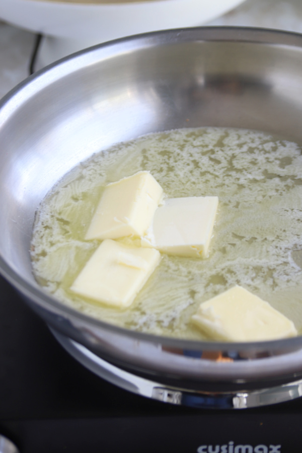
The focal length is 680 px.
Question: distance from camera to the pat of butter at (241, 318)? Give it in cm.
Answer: The depth is 29.9 cm.

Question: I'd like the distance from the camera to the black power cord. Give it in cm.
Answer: That's 51.0 cm.

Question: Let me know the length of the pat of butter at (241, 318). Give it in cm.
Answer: close to 4.3 cm

